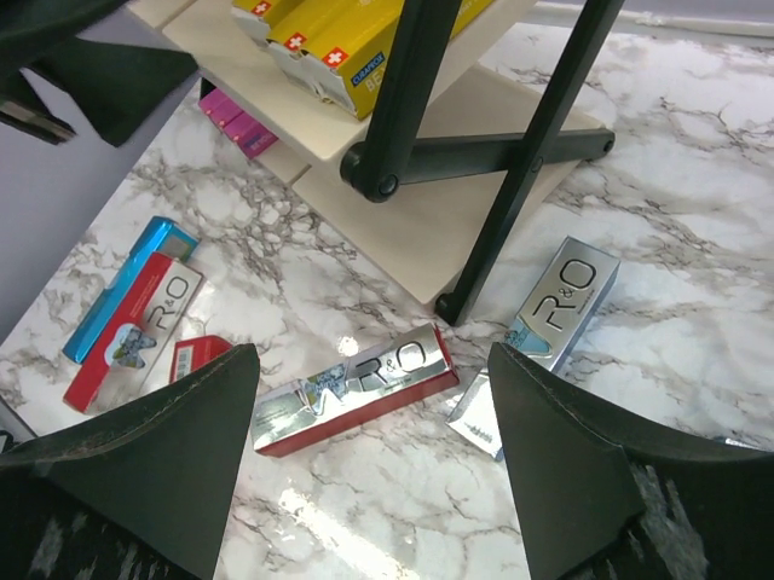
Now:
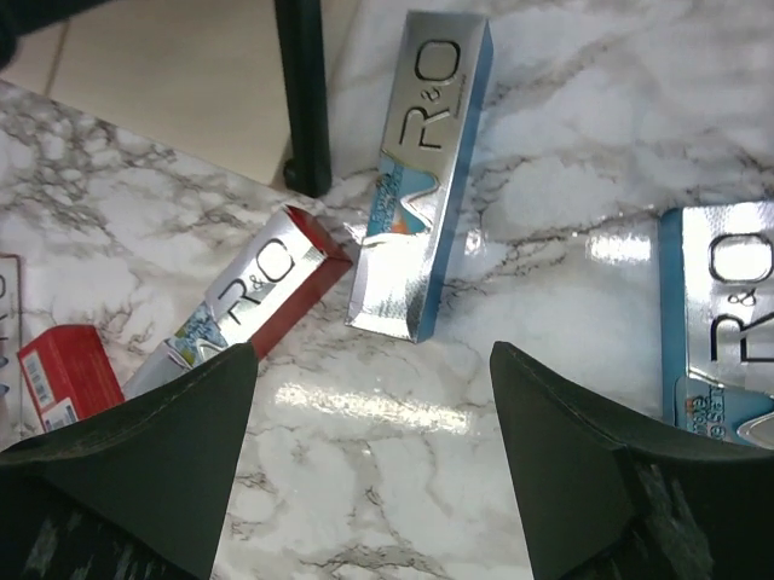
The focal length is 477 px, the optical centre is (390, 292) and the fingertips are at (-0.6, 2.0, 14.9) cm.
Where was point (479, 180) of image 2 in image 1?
[576, 362]
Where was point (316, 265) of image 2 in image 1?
[438, 372]
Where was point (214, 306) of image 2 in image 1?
[349, 370]
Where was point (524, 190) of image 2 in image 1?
[608, 382]
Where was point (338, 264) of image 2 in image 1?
[451, 378]
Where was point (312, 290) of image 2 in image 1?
[420, 390]
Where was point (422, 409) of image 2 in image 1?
[471, 517]
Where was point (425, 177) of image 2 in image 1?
[543, 344]
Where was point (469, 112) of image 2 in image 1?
[588, 314]
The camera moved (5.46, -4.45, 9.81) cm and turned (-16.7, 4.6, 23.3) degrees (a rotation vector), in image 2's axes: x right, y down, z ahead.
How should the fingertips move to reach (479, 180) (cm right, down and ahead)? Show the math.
Same point in image 1: (576, 362)
Lens distortion: small
With the camera's turn undone = (576, 362) rotated by (16.7, -4.6, -23.3) degrees = (522, 154)
Disparity in x = 522 - 479 = 43 px
Pixels from centre = 522 - 390 = 132 px
Depth = (focal length * move right - pixels from centre * move ahead) / disparity = (477 * 5.46 - 132 * 9.81) / 43 = (2604.42 - 1294.92) / 43 = 1309.5 / 43 = 30.5 cm
Right of the camera = (x - centre x) * depth / focal length = (479 - 390) * 30.5 / 477 = 5.7 cm
Down from the camera = (y - centre y) * depth / focal length = (180 - 292) * 30.5 / 477 = -7.2 cm
Offset = (right, down, depth) - fingertips = (5.7, -7.2, 30.5) - (-0.6, 2.0, 14.9) = (6.3, -9.2, 15.6) cm
Between the fingers? no
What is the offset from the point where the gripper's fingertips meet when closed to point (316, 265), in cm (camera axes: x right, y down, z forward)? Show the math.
Same point in image 1: (438, 372)
Lens distortion: small
With the camera's turn undone = (438, 372) rotated by (16.7, -4.6, -23.3) degrees = (400, 218)
Disparity in x = 400 - 316 = 84 px
Pixels from centre = 400 - 390 = 10 px
Depth = (focal length * move right - pixels from centre * move ahead) / disparity = (477 * 5.46 - 10 * 9.81) / 84 = (2604.42 - 98.1) / 84 = 2506.32 / 84 = 29.8 cm
Right of the camera = (x - centre x) * depth / focal length = (316 - 390) * 29.8 / 477 = -4.6 cm
Down from the camera = (y - centre y) * depth / focal length = (265 - 292) * 29.8 / 477 = -1.7 cm
Offset = (right, down, depth) - fingertips = (-4.6, -1.7, 29.8) - (-0.6, 2.0, 14.9) = (-4.0, -3.7, 14.9) cm
Between the fingers? no
